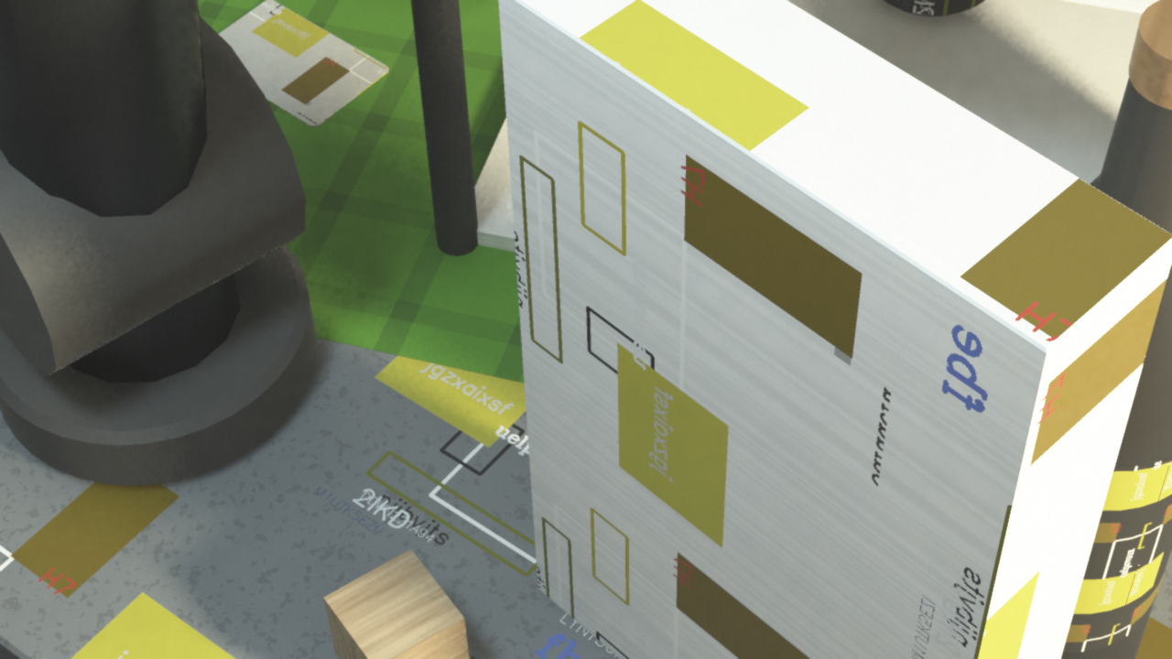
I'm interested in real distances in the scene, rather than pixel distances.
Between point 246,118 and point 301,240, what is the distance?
16.1 centimetres

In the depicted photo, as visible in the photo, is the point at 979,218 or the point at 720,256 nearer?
the point at 979,218

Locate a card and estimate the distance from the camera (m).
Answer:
(300, 62), 1.031 m

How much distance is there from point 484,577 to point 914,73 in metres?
0.346

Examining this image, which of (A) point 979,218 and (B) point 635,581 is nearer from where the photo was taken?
(A) point 979,218

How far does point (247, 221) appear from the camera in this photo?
31.79 inches

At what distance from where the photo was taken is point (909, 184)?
0.539 m

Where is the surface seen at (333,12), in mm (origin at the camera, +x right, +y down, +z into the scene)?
(-128, -161, 1057)

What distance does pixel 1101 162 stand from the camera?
0.962m

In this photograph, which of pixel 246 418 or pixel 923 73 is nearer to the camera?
pixel 246 418

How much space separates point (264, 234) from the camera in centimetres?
82.1

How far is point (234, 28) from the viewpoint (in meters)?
1.049

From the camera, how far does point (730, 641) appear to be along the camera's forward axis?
2.362 feet

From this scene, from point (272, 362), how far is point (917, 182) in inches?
15.28

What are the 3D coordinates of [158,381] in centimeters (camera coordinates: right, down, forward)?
(-17.5, 2.1, 85.3)

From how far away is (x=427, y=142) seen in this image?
2.945 ft

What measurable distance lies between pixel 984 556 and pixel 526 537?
0.301 metres

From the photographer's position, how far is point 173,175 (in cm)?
77.3
